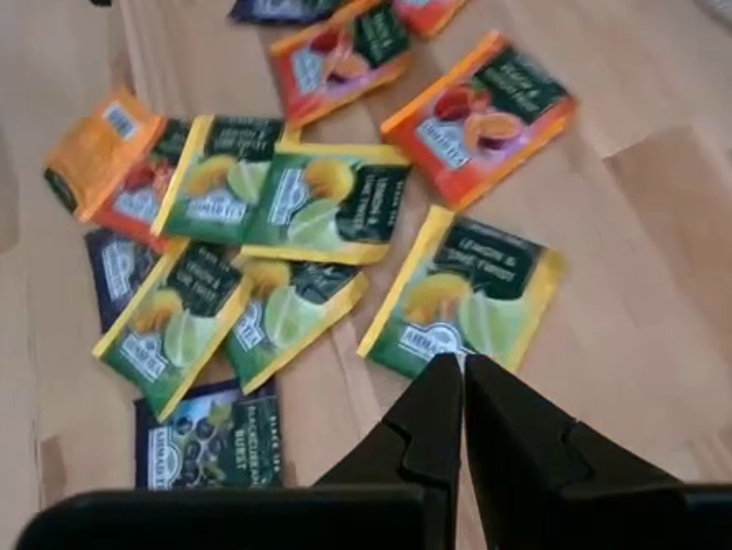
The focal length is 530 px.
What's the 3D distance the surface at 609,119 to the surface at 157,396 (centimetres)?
~24.6 cm.

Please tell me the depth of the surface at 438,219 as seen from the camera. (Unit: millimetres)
~241 mm.

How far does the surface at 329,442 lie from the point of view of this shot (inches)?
~9.0 in.

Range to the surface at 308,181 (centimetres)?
~27.5 cm.

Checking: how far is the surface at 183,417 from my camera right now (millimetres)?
~256 mm.

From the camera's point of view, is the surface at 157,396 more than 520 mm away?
No.

